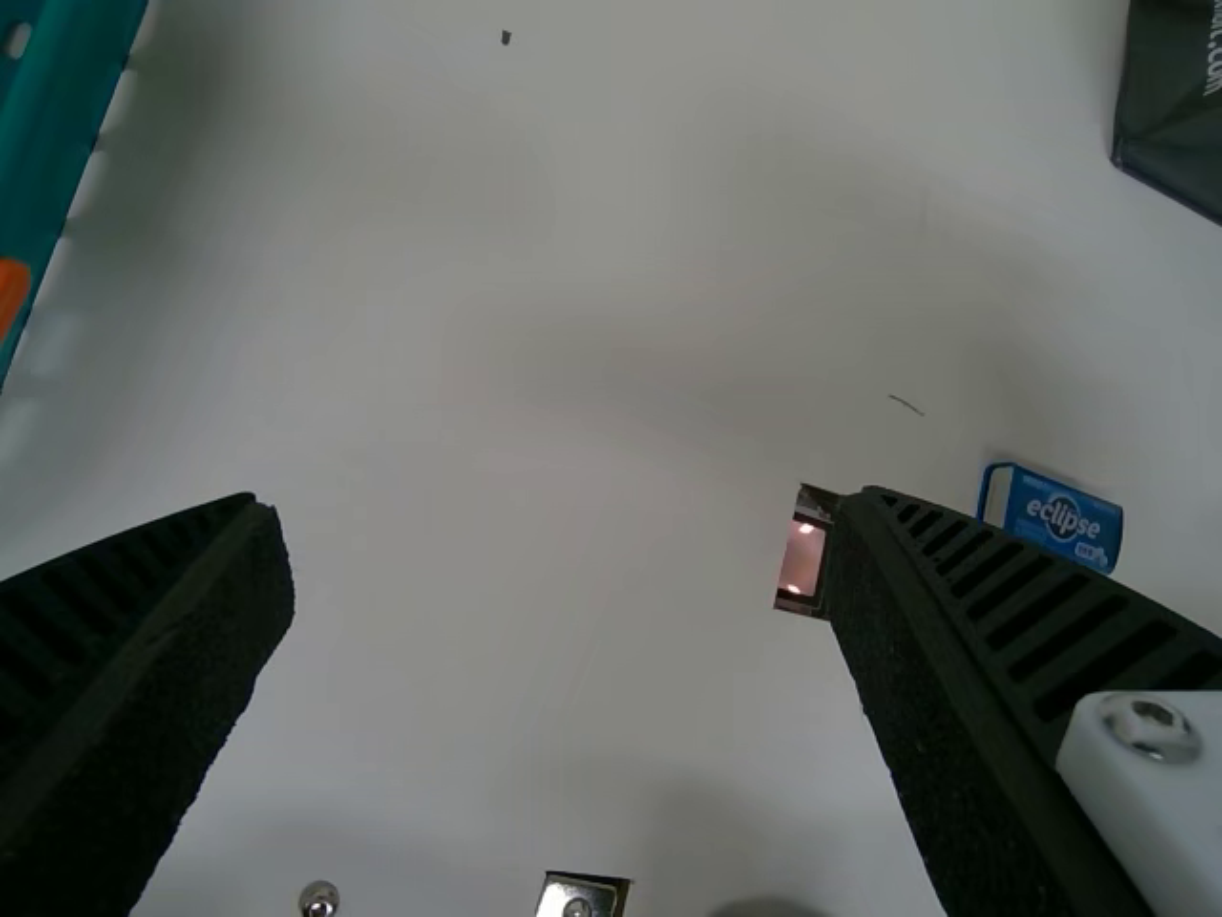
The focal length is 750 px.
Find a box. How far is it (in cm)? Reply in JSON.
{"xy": [1068, 522], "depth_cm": 37.5}
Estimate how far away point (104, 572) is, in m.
0.089
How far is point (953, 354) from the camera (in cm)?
38.8
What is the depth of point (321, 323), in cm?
28.7
